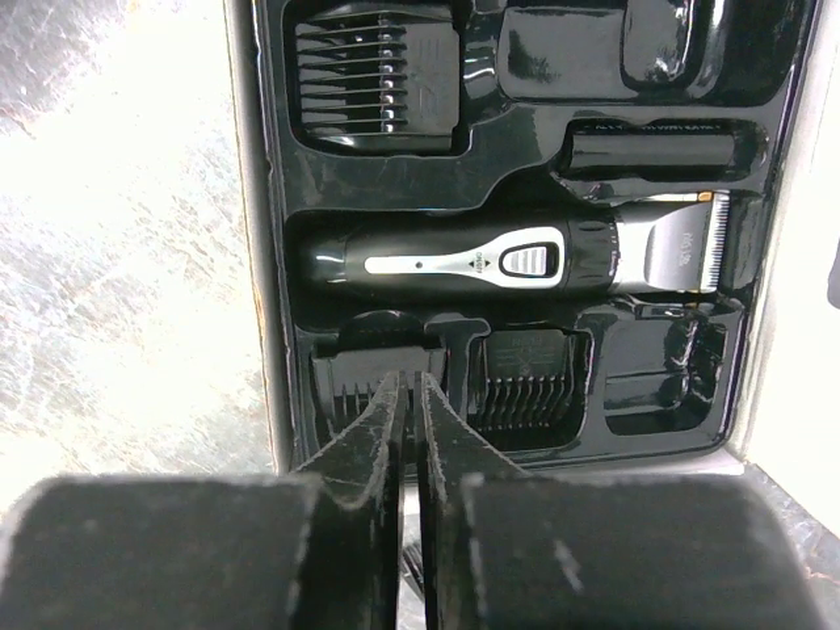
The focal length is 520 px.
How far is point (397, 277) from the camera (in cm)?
19.5
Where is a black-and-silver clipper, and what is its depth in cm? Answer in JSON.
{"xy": [660, 243], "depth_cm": 20.6}
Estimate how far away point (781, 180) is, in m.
0.196
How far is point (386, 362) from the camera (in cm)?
20.1
